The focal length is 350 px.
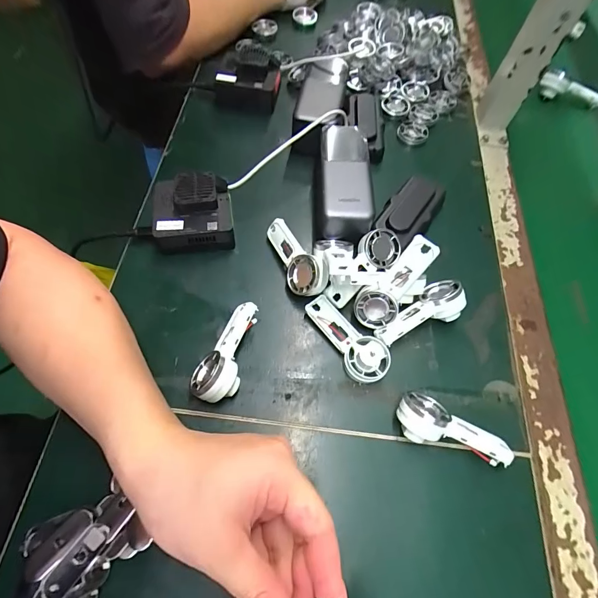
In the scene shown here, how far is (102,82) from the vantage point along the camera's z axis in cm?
64.3

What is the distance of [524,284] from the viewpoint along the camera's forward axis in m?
0.381

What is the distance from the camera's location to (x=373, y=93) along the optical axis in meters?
0.490

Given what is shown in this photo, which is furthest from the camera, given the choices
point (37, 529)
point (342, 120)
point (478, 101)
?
point (478, 101)

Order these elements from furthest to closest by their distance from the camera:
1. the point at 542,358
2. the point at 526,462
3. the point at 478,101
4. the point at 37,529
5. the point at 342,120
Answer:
1. the point at 478,101
2. the point at 342,120
3. the point at 542,358
4. the point at 526,462
5. the point at 37,529

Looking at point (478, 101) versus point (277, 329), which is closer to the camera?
point (277, 329)

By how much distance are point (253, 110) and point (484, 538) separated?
51.9 centimetres

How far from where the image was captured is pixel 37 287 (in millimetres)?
263

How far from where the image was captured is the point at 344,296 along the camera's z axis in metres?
0.341

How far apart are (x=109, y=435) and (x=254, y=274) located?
0.207 m

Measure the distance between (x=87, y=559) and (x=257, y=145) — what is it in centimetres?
47.4

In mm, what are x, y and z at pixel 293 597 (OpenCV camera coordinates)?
(-3, 164, 193)

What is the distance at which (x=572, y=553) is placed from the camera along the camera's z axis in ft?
0.882

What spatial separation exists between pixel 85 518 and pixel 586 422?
0.521 metres

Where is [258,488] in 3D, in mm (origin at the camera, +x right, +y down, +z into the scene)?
(-22, 101, 188)

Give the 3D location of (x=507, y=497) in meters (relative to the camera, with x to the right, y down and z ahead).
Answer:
(0.169, 0.160, 0.283)

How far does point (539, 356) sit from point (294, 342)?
24.0 centimetres

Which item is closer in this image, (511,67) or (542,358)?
(542,358)

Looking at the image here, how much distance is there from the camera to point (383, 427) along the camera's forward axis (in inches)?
11.97

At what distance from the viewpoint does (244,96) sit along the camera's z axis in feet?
1.506

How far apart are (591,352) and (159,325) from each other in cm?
49.3

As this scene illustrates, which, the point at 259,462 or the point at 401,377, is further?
the point at 401,377

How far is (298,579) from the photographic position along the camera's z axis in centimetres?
19.7
